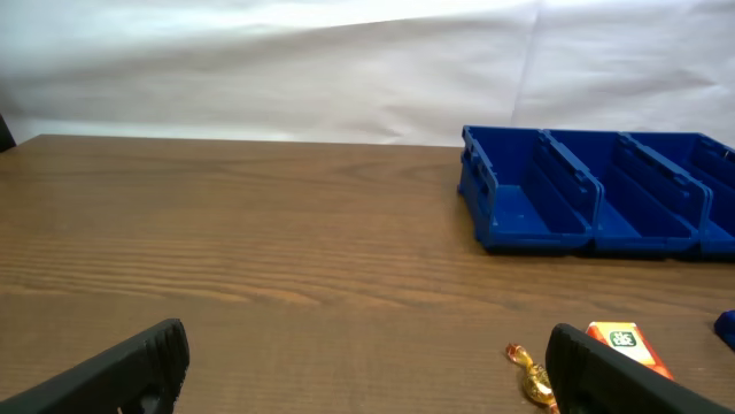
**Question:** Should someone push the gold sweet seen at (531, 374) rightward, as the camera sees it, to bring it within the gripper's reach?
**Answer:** no

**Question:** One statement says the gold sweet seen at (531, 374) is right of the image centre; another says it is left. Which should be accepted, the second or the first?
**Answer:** the first

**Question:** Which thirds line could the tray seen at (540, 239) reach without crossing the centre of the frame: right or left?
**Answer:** right

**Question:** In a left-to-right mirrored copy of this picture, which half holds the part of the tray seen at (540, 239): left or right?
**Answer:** left

